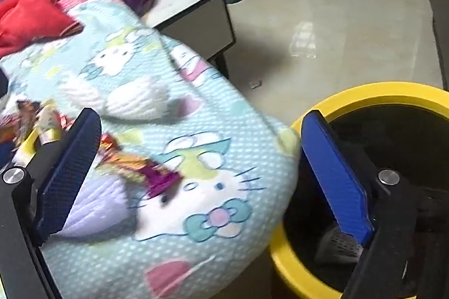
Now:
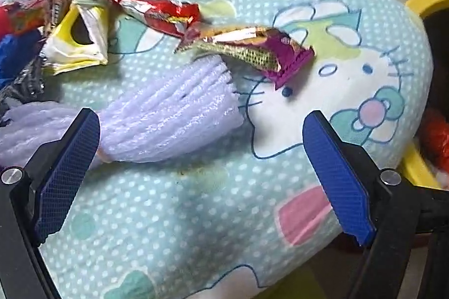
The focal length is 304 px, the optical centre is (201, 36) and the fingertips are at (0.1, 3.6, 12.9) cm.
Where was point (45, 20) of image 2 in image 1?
[16, 134]
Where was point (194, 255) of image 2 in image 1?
[95, 294]
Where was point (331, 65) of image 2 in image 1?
[193, 183]
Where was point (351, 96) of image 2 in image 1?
[203, 205]
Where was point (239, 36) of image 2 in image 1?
[130, 162]
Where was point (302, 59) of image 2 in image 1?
[169, 179]
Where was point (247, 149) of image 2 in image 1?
[130, 234]
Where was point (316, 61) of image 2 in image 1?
[183, 180]
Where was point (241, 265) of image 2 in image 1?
out of view
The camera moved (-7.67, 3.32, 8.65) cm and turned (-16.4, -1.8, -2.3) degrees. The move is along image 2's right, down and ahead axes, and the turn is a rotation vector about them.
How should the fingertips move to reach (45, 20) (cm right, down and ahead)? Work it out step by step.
Same point in image 1: (16, 134)
Lens distortion: too large to triangulate
Estimated depth ≈ 24.0 cm
Right of the camera ≈ -13.6 cm
Down from the camera ≈ -1.4 cm
From the fingertips = (right, down, depth) − fingertips = (-13.6, -1.4, 24.0) − (0.1, 3.6, 12.9) = (-13.7, -5.0, 11.1) cm
Between the fingers? no
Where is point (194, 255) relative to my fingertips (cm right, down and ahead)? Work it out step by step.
Same point in image 1: (95, 294)
Lens distortion: too large to triangulate
Estimated depth ≈ 11.6 cm
Right of the camera ≈ -0.3 cm
Down from the camera ≈ 10.4 cm
From the fingertips = (right, down, depth) − fingertips = (-0.3, 10.4, 11.6) − (0.1, 3.6, 12.9) = (-0.4, 6.8, -1.3) cm
Between the fingers? no
